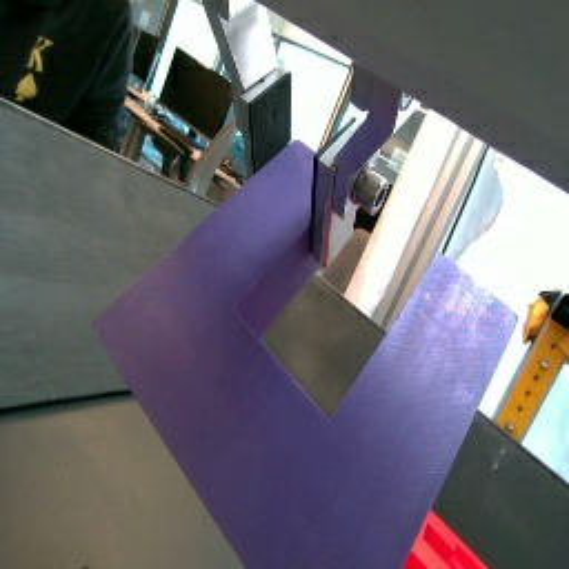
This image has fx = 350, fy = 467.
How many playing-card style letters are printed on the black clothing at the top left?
There is one letter printed on the black clothing.
Which is nearer to us in this shot, point [347, 530] or the board @ [456, 545]?
point [347, 530]
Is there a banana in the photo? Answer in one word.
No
Work out whether point [136, 110] or point [25, 230] is the more distant one.
point [136, 110]
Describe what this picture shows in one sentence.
A gripper holds a flat purple piece with a square notch cut into it above grey surfaces, with a person in black clothing, a desk with monitors and a yellow bar with holes in the background.
